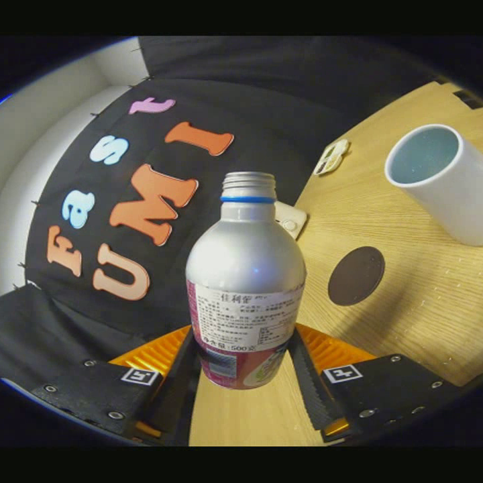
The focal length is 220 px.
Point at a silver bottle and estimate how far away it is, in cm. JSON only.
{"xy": [245, 270], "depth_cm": 9.1}
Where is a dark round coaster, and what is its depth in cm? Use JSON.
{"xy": [359, 286], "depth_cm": 21.4}
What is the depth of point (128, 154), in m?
0.78
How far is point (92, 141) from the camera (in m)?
0.76
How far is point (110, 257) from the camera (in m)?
0.85
